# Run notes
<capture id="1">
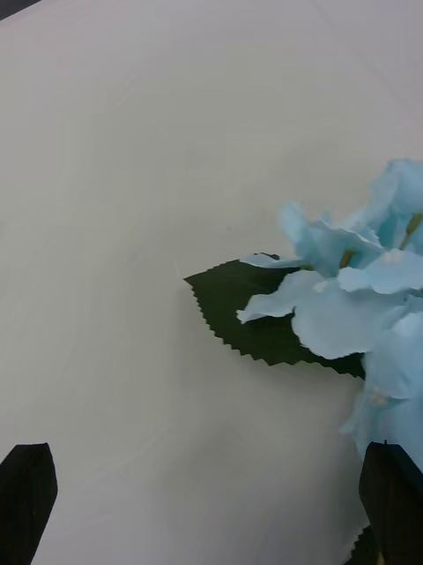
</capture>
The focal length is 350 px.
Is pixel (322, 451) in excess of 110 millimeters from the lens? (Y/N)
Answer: Y
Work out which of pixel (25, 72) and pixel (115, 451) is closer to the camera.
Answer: pixel (115, 451)
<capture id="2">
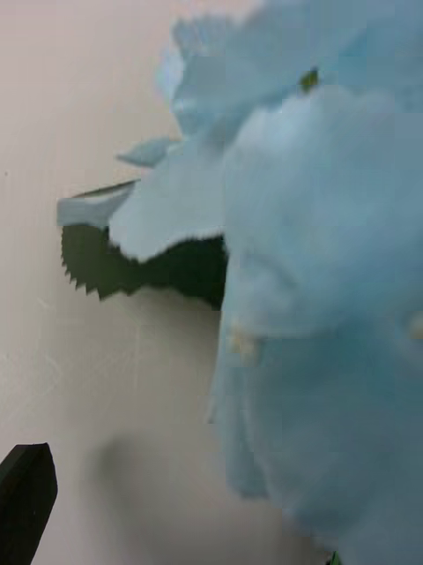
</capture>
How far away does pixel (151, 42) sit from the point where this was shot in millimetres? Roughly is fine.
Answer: 156
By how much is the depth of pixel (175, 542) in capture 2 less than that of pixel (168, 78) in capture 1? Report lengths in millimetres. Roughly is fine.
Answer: 112
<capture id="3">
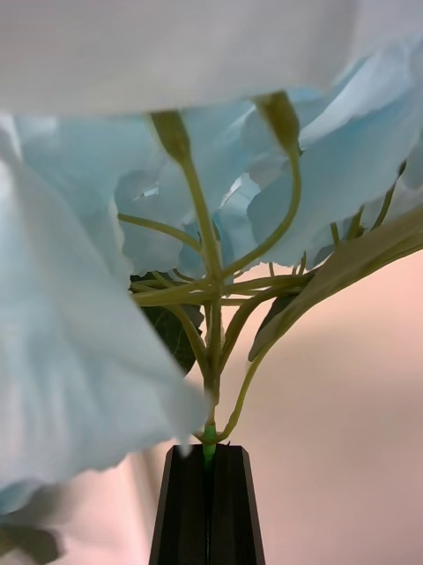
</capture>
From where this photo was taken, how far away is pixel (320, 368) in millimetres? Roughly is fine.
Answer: 303
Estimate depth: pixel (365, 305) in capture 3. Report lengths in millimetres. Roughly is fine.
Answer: 314
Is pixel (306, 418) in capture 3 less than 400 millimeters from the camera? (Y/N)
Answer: Y
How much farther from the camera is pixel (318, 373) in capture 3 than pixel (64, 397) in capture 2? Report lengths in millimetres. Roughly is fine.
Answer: 172
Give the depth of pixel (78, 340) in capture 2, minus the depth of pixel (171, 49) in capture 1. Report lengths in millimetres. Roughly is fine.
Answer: -104
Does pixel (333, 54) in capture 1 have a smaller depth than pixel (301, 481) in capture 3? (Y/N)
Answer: Y
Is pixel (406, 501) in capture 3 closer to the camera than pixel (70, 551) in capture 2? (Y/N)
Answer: N
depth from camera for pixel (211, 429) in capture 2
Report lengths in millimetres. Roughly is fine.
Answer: 128
